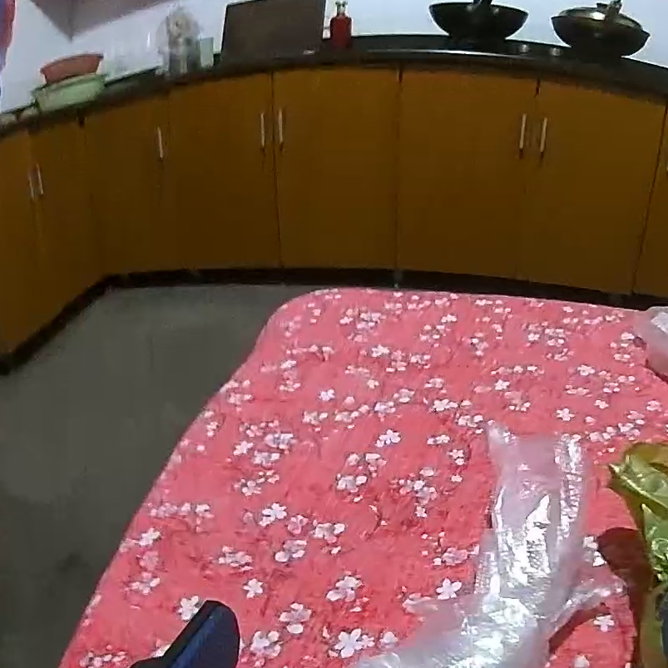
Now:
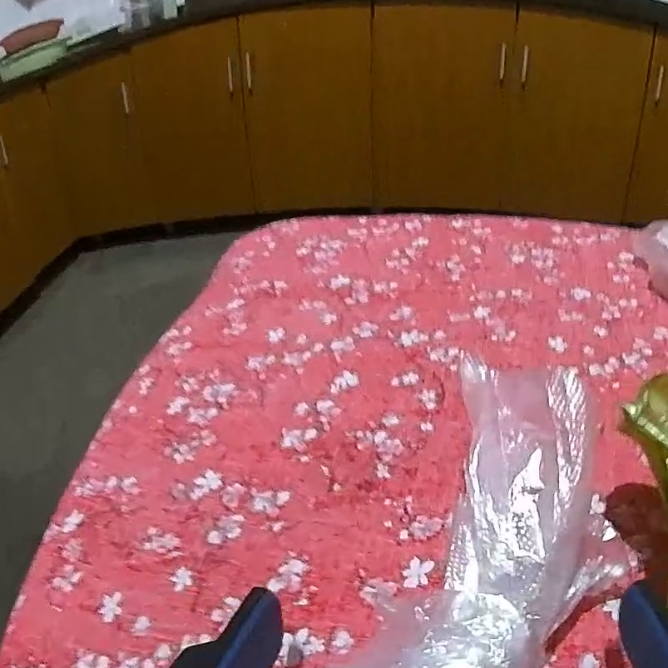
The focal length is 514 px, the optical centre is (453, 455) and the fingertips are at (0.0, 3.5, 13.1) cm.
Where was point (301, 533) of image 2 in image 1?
[355, 557]
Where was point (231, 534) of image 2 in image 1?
[296, 555]
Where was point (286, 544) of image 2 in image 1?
[343, 565]
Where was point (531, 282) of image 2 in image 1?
[544, 359]
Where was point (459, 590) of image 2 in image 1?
[485, 593]
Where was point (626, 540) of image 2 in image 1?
[614, 571]
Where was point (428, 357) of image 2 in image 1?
[457, 422]
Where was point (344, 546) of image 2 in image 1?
[390, 568]
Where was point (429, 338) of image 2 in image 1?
[458, 405]
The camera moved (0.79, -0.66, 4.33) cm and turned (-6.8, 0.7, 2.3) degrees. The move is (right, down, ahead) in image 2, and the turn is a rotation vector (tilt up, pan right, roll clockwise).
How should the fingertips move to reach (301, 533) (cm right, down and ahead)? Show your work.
Same point in image 1: (355, 557)
Lens distortion: small
With the camera's turn undone = (355, 557) rotated by (6.8, -0.7, -2.3) degrees = (353, 499)
Disparity in x = 353 − 301 = 52 px
Pixels from centre = 353 − 453 = -100 px
Depth = (focal length × move right − pixels from centre × move ahead) ÷ disparity = (514 × 0.79 − (-100) × 4.33) ÷ 52 = (406.06 − (-433)) ÷ 52 = 839.06 ÷ 52 = 16.1 cm
Right of the camera ≈ -5.0 cm
Down from the camera ≈ 2.5 cm
From the fingertips = (right, down, depth) − fingertips = (-5.0, 2.5, 16.1) − (0.0, 3.5, 13.1) = (-5.0, -1.0, 3.0) cm
Between the fingers? no
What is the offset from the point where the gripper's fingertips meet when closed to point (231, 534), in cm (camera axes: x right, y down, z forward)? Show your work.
Same point in image 1: (296, 555)
Lens distortion: too large to triangulate
Depth by eye ≈ 15.1 cm
Right of the camera ≈ -7.0 cm
Down from the camera ≈ 2.5 cm
From the fingertips = (right, down, depth) − fingertips = (-7.0, 2.5, 15.1) − (0.0, 3.5, 13.1) = (-7.0, -1.0, 2.0) cm
Between the fingers? no
